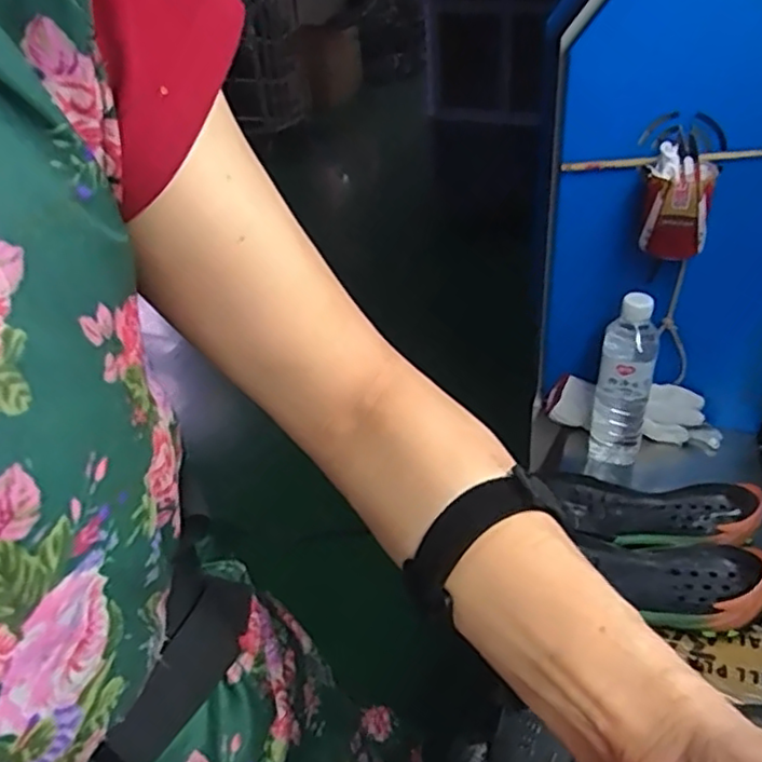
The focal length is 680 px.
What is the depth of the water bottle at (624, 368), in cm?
78.5
